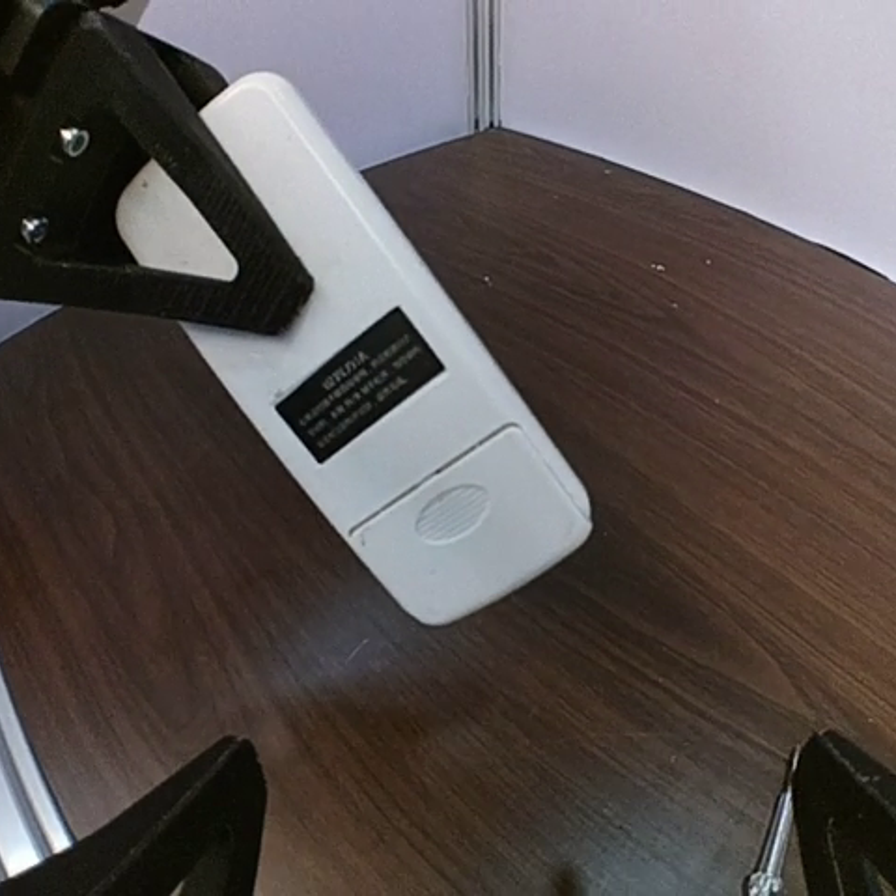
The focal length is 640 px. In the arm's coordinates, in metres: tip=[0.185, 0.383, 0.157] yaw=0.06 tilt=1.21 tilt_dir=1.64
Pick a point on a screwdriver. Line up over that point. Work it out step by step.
Screwdriver: at (779, 826)
Spot straight below the gripper: (535, 880)
Error right in the image ≈ 0.097 m
Error up in the image ≈ 0.014 m
Image right, in the arm's axes = (cos(yaw), sin(yaw)) = (cos(0.06), sin(0.06)) = (0.998, 0.060)
Image up, in the arm's axes = (-sin(yaw), cos(yaw)) = (-0.060, 0.998)
Move = error right * image right + error up * image up = 0.097 * (0.998, 0.060) + 0.014 * (-0.060, 0.998) = (0.096, 0.020) m
Goal = tip + move = (0.185, 0.383) + (0.096, 0.020) = (0.281, 0.403) m
Distance to move = sqrt(0.096^2 + 0.020^2) = 0.098 m
Lined up before moving (within 0.02 m)? 0.098 >= 0.02, so no
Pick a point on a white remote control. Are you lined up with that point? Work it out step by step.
White remote control: at (381, 400)
Spot straight below the gripper: (535, 880)
Error right in the image ≈ -0.031 m
Error up in the image ≈ 0.076 m
Image right, in the arm's axes = (cos(yaw), sin(yaw)) = (cos(0.06), sin(0.06)) = (0.998, 0.060)
Image up, in the arm's axes = (-sin(yaw), cos(yaw)) = (-0.060, 0.998)
Move = error right * image right + error up * image up = -0.031 * (0.998, 0.060) + 0.076 * (-0.060, 0.998) = (-0.035, 0.074) m
Goal = tip + move = (0.185, 0.383) + (-0.035, 0.074) = (0.150, 0.457) m
Distance to move = sqrt((-0.035)^2 + 0.074^2) = 0.082 m
Lined up (within 0.02 m)? 0.082 >= 0.02, so no
